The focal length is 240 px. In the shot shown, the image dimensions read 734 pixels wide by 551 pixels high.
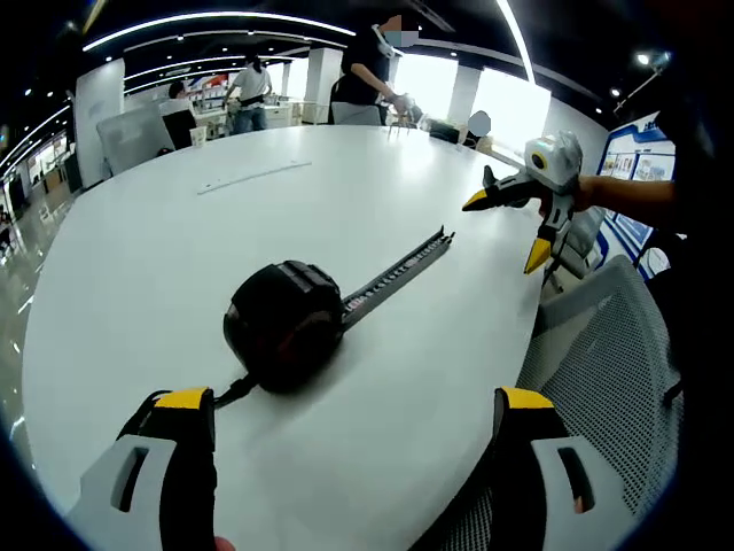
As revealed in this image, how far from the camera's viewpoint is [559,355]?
219 millimetres

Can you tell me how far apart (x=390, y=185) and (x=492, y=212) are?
0.903 ft

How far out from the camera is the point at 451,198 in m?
0.56

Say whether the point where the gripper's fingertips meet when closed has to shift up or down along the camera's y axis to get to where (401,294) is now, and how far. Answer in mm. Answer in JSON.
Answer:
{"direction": "up", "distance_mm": 40}

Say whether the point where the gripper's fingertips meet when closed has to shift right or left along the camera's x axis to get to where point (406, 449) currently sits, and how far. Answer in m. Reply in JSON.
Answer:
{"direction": "right", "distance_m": 0.031}

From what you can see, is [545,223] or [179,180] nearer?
[545,223]

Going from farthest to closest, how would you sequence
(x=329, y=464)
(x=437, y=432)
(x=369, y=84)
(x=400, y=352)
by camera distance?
1. (x=369, y=84)
2. (x=400, y=352)
3. (x=437, y=432)
4. (x=329, y=464)

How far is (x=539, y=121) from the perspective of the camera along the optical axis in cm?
294.9

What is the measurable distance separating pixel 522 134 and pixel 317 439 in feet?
17.64

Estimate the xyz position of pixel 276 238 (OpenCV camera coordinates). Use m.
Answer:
(-0.120, -0.056, 0.321)

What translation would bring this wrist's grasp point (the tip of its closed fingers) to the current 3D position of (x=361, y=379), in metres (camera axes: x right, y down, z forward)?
(-0.004, 0.028, 0.080)

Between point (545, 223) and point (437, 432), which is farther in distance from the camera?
point (545, 223)

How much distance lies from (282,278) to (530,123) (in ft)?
17.59

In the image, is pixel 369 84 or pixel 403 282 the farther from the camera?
pixel 369 84

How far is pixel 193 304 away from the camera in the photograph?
0.711 ft

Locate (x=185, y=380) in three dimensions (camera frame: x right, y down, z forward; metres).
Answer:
(-0.156, 0.090, 0.157)

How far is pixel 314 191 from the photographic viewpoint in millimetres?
452

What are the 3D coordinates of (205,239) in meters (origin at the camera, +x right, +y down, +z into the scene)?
(-0.229, -0.057, 0.298)

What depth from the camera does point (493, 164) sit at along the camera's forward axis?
3.940 ft

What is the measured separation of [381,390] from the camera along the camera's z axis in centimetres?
18.9

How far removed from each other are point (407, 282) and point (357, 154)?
1.984 feet

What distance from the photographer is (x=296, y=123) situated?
15.041ft

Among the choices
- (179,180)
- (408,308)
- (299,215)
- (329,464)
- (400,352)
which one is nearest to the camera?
(329,464)

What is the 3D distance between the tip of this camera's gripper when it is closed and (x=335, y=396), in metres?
0.08

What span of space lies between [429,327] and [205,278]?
263mm

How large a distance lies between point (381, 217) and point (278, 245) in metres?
0.19

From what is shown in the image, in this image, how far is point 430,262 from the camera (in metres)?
0.32
